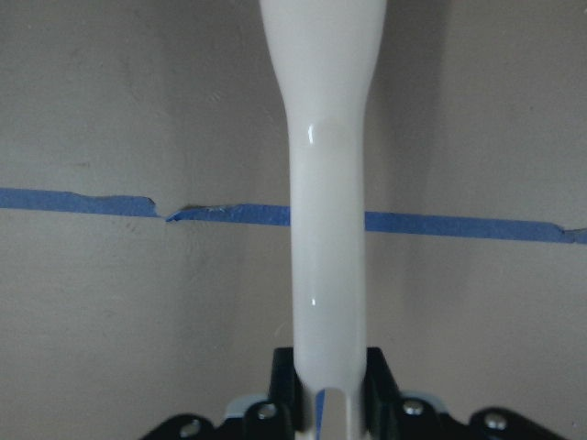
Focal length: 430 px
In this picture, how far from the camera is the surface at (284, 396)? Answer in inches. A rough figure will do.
Approximately 5 in.
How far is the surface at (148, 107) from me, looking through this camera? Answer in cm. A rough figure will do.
About 18 cm.
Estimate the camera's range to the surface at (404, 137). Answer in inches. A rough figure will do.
Its depth is about 7 in.
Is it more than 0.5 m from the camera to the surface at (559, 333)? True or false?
False
